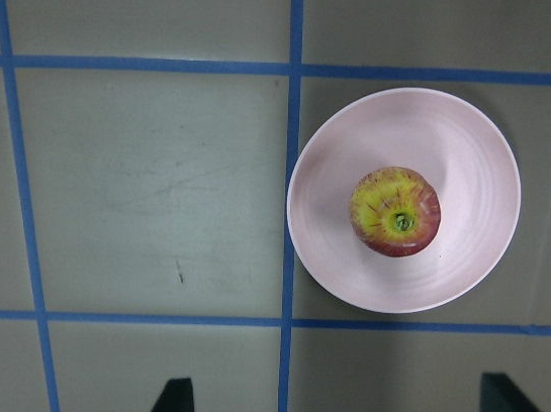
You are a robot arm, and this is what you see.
Tell me if the apple is further right than the fingers. -> Yes
How far is the apple from the tool's pointing line, up or down, in the wrist camera image in cm? -> 4.6cm up
How far away along the pointing direction is the apple from the gripper fingertips in cm? -> 19.8cm
